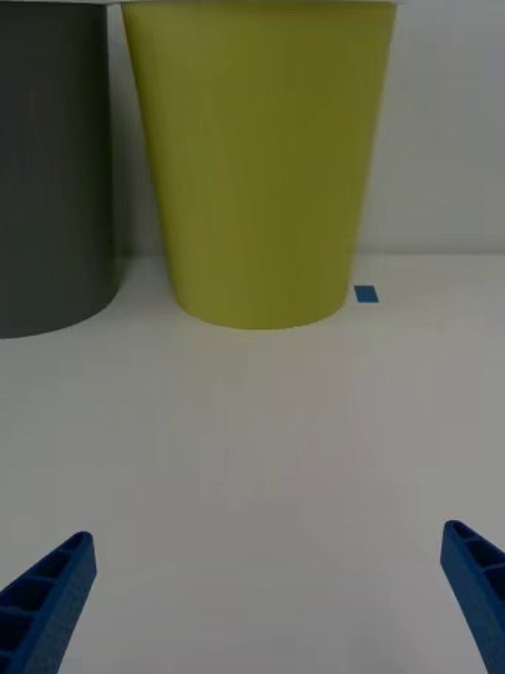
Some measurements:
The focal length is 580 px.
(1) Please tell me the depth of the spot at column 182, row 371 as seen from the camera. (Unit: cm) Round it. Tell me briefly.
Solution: The camera is separated from the spot at column 182, row 371 by 42 cm.
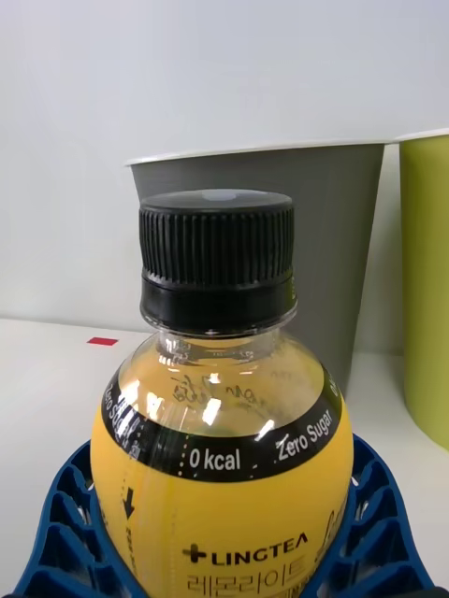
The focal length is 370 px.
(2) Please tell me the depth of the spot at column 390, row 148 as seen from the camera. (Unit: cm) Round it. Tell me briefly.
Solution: The camera is separated from the spot at column 390, row 148 by 35 cm.
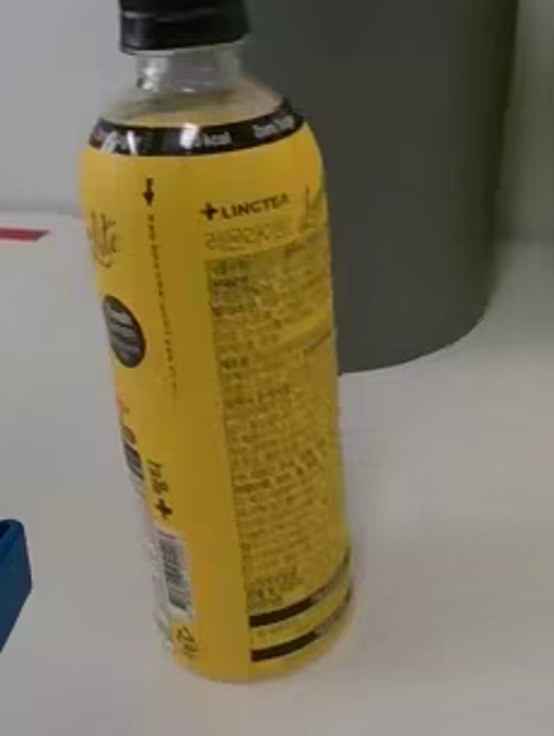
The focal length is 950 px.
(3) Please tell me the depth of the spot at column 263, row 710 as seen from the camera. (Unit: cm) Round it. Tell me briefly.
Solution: The camera is separated from the spot at column 263, row 710 by 29 cm.
